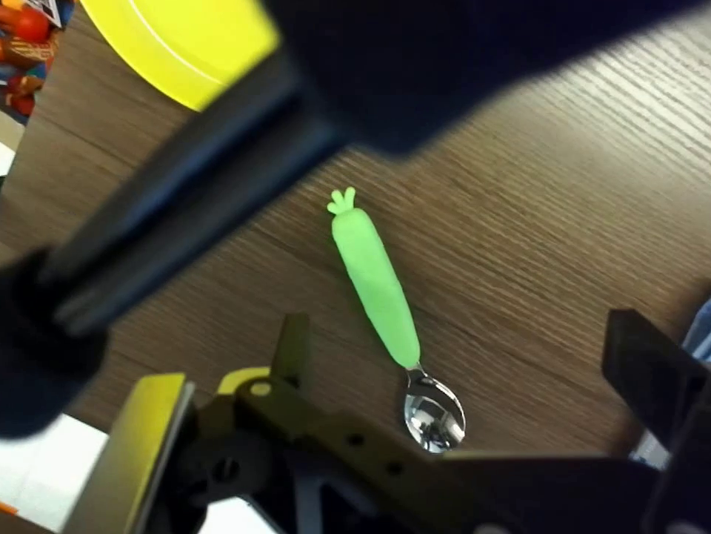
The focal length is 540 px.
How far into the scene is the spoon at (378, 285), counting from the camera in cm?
26.2 cm

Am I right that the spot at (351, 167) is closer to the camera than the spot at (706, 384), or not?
No

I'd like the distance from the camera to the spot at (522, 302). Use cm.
28.3 cm

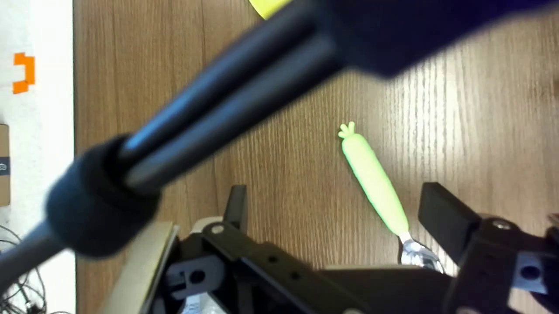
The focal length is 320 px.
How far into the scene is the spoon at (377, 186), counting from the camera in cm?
26.7 cm

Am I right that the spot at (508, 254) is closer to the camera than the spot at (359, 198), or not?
Yes

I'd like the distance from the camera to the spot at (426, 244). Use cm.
26.0 cm

